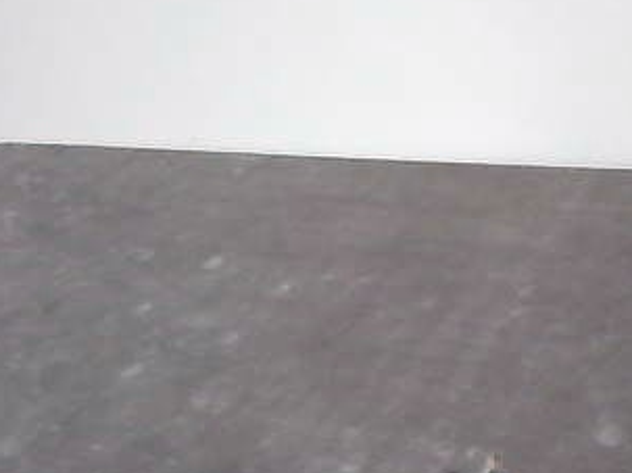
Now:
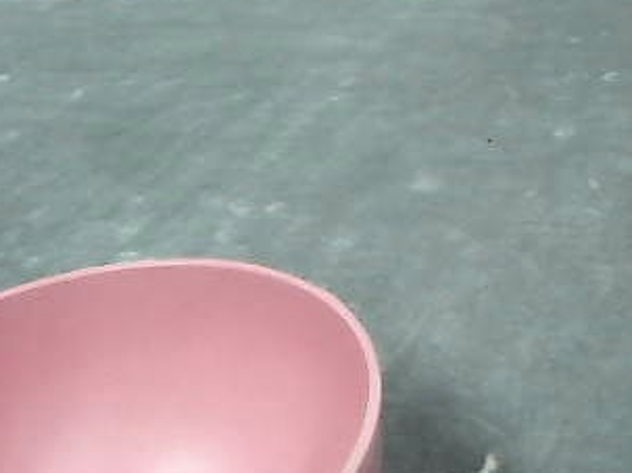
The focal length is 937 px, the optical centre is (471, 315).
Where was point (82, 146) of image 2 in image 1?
[296, 358]
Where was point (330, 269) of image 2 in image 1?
out of view
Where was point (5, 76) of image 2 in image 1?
[217, 258]
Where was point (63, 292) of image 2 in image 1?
out of view
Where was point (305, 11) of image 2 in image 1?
[478, 191]
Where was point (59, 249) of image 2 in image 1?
out of view
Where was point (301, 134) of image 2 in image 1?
[490, 359]
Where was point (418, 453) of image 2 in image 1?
out of view
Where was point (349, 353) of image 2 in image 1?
out of view
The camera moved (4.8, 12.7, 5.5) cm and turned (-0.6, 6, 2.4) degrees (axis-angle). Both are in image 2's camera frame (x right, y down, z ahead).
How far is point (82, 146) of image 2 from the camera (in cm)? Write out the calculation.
In image 1: (296, 358)
Lens distortion: small
Without the rotation = (296, 358) rotated by (0.6, -6, -2.4) degrees = (194, 359)
Disparity in y = 359 - 146 = 213 px
Pixels from centre = 359 - 315 = 44 px
Depth = (focal length * move down - pixels from centre * move ahead) / disparity = (937 * 12.7 - 44 * 5.5) / 213 = (11899.9 - 242) / 213 = 11657.9 / 213 = 54.7 cm
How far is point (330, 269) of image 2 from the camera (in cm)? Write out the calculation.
In image 1: out of view, so can't triangulate
Estimated depth ~ 41.5 cm
